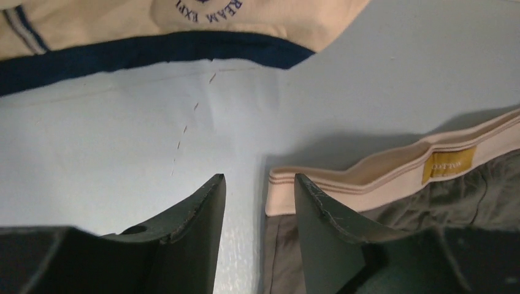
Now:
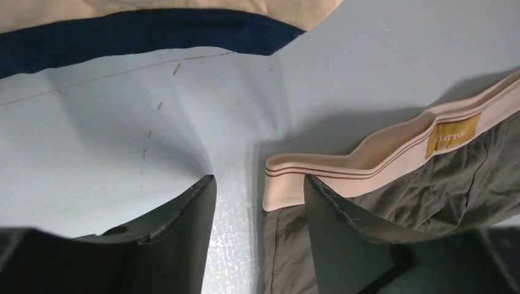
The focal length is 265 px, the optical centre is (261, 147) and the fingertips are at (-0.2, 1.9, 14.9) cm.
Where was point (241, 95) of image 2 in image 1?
[261, 105]
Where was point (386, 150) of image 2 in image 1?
[381, 170]
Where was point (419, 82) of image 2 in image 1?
[417, 110]
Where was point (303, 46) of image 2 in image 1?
[317, 67]
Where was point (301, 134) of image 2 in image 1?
[304, 148]
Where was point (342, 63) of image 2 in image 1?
[349, 85]
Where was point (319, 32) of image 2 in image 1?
[331, 56]
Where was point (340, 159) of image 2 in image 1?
[336, 174]
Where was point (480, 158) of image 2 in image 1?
[479, 190]
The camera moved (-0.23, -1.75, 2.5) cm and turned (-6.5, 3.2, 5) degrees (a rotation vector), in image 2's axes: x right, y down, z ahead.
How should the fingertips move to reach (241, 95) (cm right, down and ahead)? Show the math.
In image 1: (261, 105)
Lens distortion: small
Corrected for the turn = (261, 105) rotated by (6.5, -3.2, -5) degrees = (241, 74)
Parallax in y = 74 - 95 = -21 px
Pixels from centre = 74 - 147 = -73 px
Depth = (focal length * move down - pixels from centre * move ahead) / parallax = (265 * (-1.75) - (-73) * 2.5) / (-21) = (-463.75 - (-182.5)) / (-21) = -281.25 / (-21) = 13.4 cm
Right of the camera = (x - centre x) * depth / focal length = (241 - 261) * 13.4 / 265 = -1.0 cm
Down from the camera = (y - centre y) * depth / focal length = (95 - 147) * 13.4 / 265 = -2.6 cm
Offset = (right, down, depth) - fingertips = (-1.0, -2.6, 13.4) - (-0.2, 1.9, 14.9) = (-0.8, -4.5, -1.5) cm
Between the fingers? no
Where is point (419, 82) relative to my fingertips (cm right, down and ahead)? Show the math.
In image 1: (417, 110)
Lens distortion: small
Corrected for the turn = (417, 110) rotated by (6.5, -3.2, -5) degrees = (396, 67)
Parallax in x = 396 - 419 = -23 px
Pixels from centre = 396 - 261 = 135 px
Depth = (focal length * move right - pixels from centre * move ahead) / parallax = (265 * (-0.23) - 135 * 2.5) / (-23) = (-60.95 - 337.5) / (-23) = -398.45 / (-23) = 17.3 cm
Right of the camera = (x - centre x) * depth / focal length = (419 - 261) * 17.3 / 265 = 10.3 cm
Down from the camera = (y - centre y) * depth / focal length = (82 - 147) * 17.3 / 265 = -4.2 cm
Offset = (right, down, depth) - fingertips = (10.3, -4.2, 17.3) - (-0.2, 1.9, 14.9) = (10.5, -6.1, 2.4) cm
Between the fingers? no
